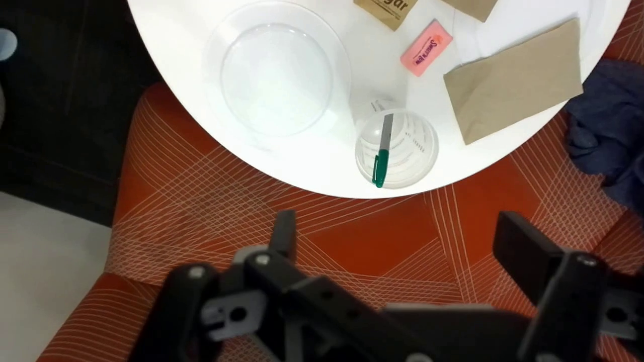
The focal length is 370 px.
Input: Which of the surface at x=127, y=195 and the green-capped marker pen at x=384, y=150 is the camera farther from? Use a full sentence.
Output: Of the surface at x=127, y=195 and the green-capped marker pen at x=384, y=150, the one sitting further away is the surface at x=127, y=195.
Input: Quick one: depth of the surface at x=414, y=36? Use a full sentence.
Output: The scene depth at the surface at x=414, y=36 is 46.5 cm.
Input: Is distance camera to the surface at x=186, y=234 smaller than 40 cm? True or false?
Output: false
